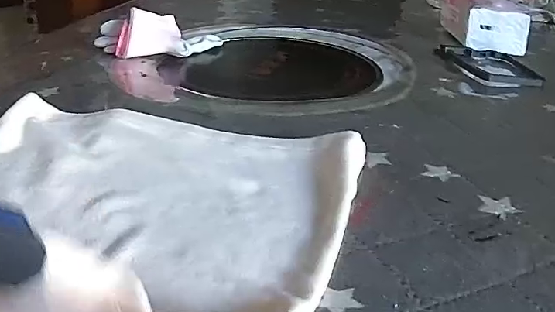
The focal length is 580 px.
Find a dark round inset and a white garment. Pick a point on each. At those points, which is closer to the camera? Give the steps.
Dark round inset: pixel (246, 68), depth: about 57.2 cm
White garment: pixel (229, 228), depth: about 31.2 cm
Depths: 31.2 < 57.2
Closer: white garment
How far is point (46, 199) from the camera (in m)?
0.342
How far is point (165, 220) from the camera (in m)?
0.320
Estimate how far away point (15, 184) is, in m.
0.359
